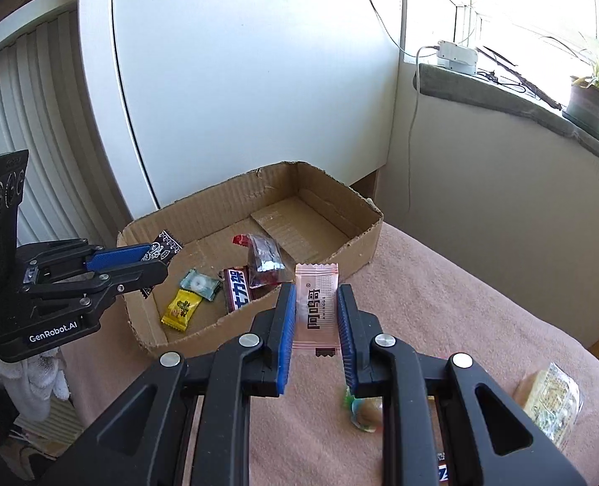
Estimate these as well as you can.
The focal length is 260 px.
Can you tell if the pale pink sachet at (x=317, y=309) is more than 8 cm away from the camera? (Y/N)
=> Y
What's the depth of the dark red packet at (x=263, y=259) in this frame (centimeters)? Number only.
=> 24.3
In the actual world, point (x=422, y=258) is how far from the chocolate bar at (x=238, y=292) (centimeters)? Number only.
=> 21.2
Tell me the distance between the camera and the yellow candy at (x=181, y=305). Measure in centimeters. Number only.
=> 23.2
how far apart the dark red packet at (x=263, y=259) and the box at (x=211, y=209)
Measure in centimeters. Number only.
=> 11.9
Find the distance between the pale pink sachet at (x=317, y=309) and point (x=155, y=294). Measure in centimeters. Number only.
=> 22.0
